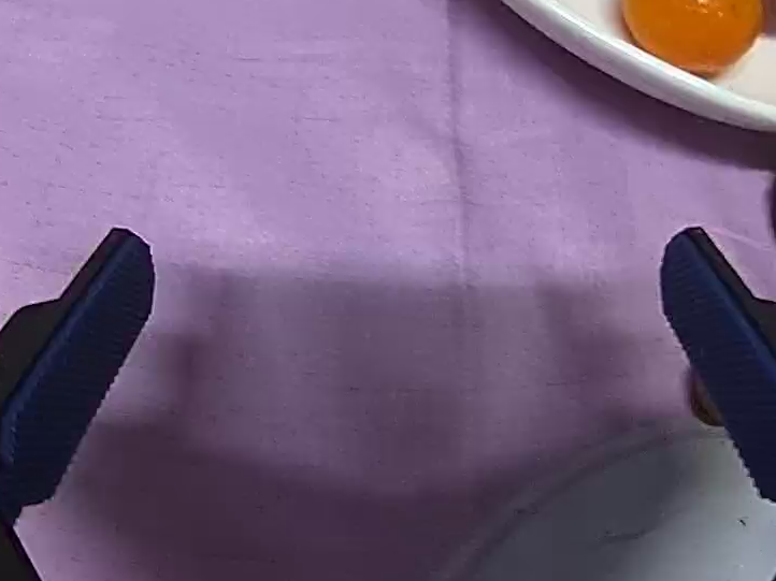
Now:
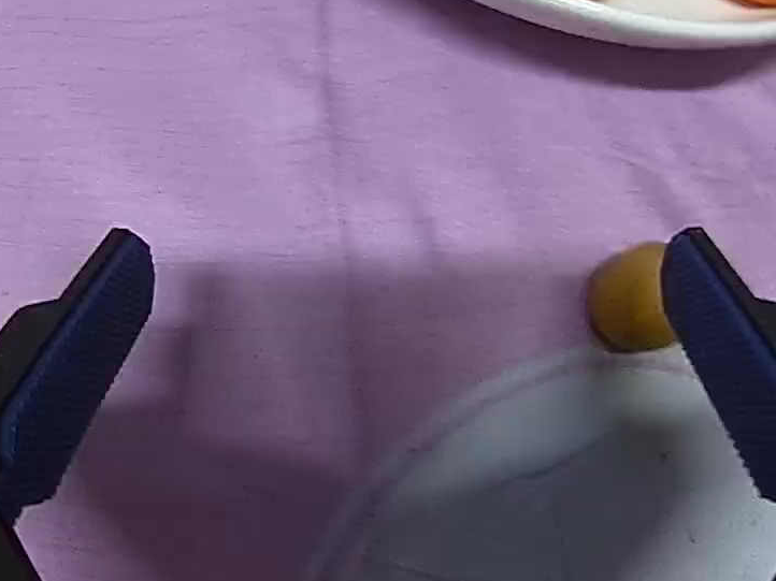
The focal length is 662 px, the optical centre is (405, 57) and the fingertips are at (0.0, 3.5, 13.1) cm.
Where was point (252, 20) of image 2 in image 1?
[379, 71]
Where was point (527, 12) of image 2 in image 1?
[649, 87]
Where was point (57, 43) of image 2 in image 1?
[174, 75]
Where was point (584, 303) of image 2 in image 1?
[687, 377]
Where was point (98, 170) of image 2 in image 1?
[219, 215]
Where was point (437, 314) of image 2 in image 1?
[552, 381]
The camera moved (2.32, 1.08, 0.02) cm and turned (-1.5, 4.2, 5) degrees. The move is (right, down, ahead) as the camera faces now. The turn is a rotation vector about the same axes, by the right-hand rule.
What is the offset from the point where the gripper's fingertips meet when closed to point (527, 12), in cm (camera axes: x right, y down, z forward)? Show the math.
Same point in image 1: (649, 87)
Lens distortion: too large to triangulate
Depth ≈ 16.4 cm
Right of the camera = (x − centre x) × depth ÷ focal length = (527 − 405) × 16.4 ÷ 662 = 3.0 cm
Down from the camera = (y − centre y) × depth ÷ focal length = (12 − 57) × 16.4 ÷ 662 = -1.1 cm
From the fingertips = (right, down, depth) − fingertips = (3.0, -1.1, 16.4) − (0.0, 3.5, 13.1) = (3.0, -4.6, 3.3) cm
Between the fingers? no
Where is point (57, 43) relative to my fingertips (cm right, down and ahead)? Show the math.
Same point in image 1: (174, 75)
Lens distortion: too large to triangulate
Depth ≈ 16.9 cm
Right of the camera ≈ -9.8 cm
Down from the camera ≈ -0.4 cm
From the fingertips = (right, down, depth) − fingertips = (-9.8, -0.4, 16.9) − (0.0, 3.5, 13.1) = (-9.8, -3.9, 3.8) cm
Between the fingers? no
